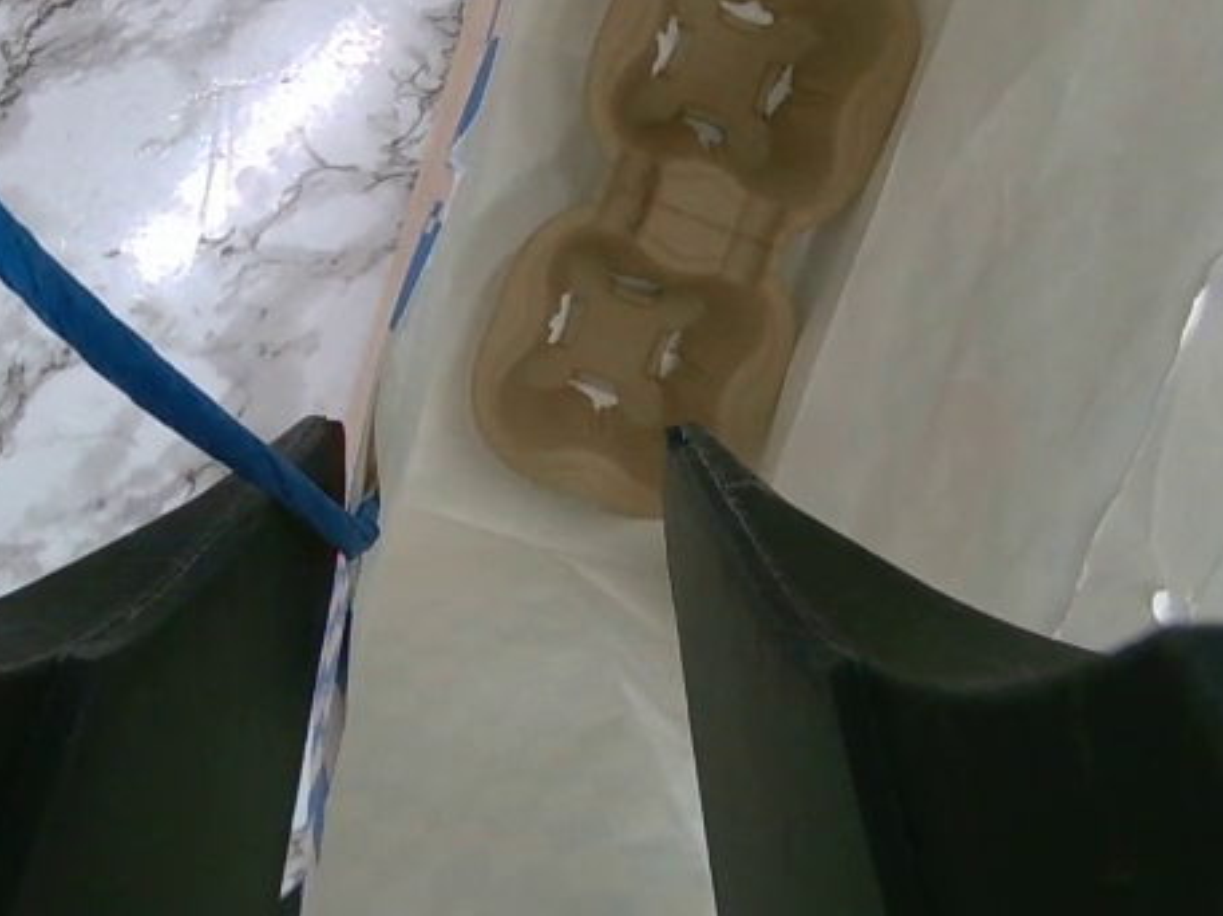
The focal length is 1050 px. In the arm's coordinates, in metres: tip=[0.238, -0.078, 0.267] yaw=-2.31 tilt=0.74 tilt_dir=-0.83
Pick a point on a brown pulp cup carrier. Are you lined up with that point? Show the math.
Brown pulp cup carrier: pixel (742, 95)
Going straight down, the gripper lands at: (471, 264)
Offset right in the picture ≈ 0.098 m
Offset up in the picture ≈ 0.063 m
Picture right, in the arm's axes = (cos(yaw), sin(yaw)) = (cos(-2.31), sin(-2.31)) = (-0.674, -0.739)
Picture up, in the arm's axes = (-sin(yaw), cos(yaw)) = (0.739, -0.674)
Move = offset right × picture right + offset up × picture up = 0.098 × (-0.674, -0.739) + 0.063 × (0.739, -0.674) = (-0.019, -0.115) m
Goal = tip + move = (0.238, -0.078) + (-0.019, -0.115) = (0.219, -0.193) m
Distance to move = √((-0.019)² + (-0.115)²) = 0.117 m
Lined up (within 0.02 m)? 0.117 ≥ 0.02, so no
